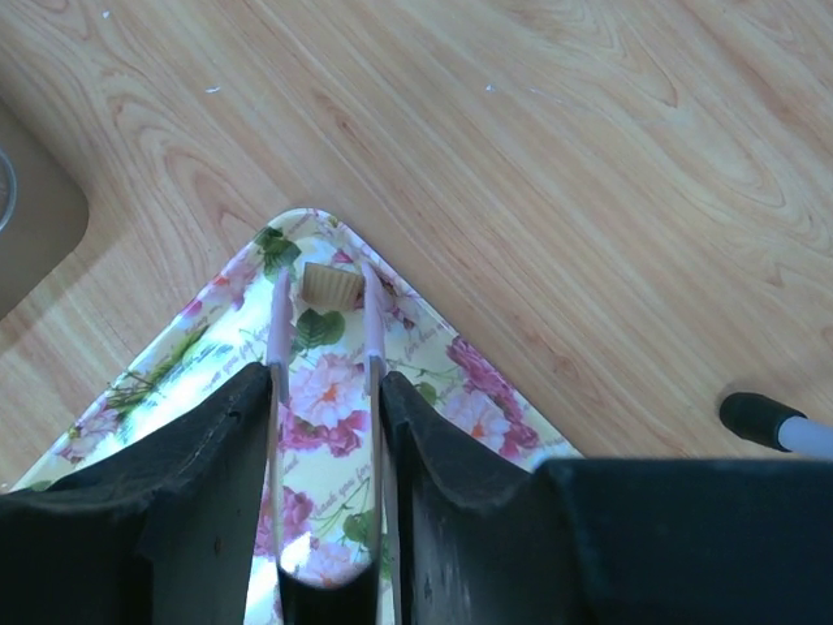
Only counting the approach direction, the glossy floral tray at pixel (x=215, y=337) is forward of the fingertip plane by 7.0 centimeters.
